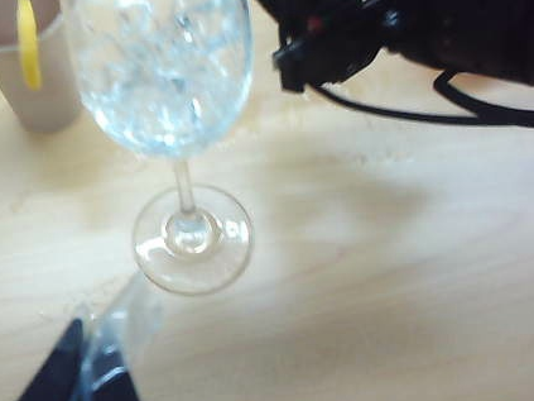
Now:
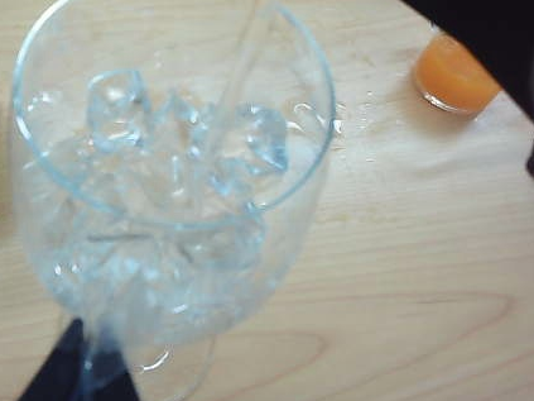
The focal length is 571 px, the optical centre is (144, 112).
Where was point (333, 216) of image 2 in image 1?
[358, 154]
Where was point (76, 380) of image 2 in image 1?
on the gripper
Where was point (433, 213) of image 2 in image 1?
[451, 146]
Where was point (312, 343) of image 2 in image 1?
[337, 247]
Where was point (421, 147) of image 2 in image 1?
[440, 97]
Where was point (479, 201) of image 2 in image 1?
[495, 135]
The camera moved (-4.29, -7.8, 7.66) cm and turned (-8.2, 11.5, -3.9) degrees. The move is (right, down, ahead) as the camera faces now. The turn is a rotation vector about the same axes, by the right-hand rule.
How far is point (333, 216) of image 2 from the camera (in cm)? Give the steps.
Same point in image 1: (358, 154)
Lens distortion: small
Corrected for the turn = (358, 154) rotated by (8.2, -11.5, 3.9) degrees = (234, 82)
Shift in y = 82 - 216 = -134 px
Pixels from centre = 82 - 112 = -30 px
Depth = (focal length * move down - pixels from centre * move ahead) / shift = (571 * (-7.8) - (-30) * 7.66) / (-134) = (-4453.8 - (-229.8)) / (-134) = -4224 / (-134) = 31.5 cm
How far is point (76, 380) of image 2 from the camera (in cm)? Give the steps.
Same point in image 1: it moves with the camera, so can't triangulate
Depth by eye ≈ 8.2 cm
